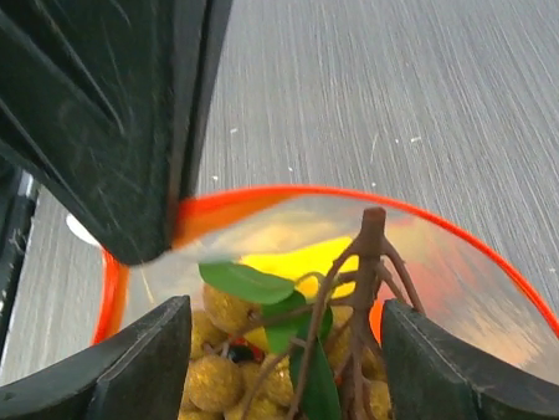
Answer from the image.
Q: Can you tell me whether pixel column 55, row 356 or pixel column 165, row 157 is closer to the camera?
Options: pixel column 165, row 157 | pixel column 55, row 356
A: pixel column 165, row 157
Q: What's the range from the camera to pixel column 436, row 11?
Options: 56 cm | 16 cm | 102 cm | 30 cm
A: 56 cm
Q: How far is pixel column 544, row 305 from me, looking through this camera?
Options: 115 cm | 63 cm | 35 cm
A: 35 cm
Q: Which one is less deep in the scene, pixel column 8, row 61 or pixel column 549, row 54?
Options: pixel column 8, row 61 | pixel column 549, row 54
A: pixel column 8, row 61
Q: Let me know the depth of pixel column 257, row 54.
Options: 98 cm | 52 cm
A: 52 cm
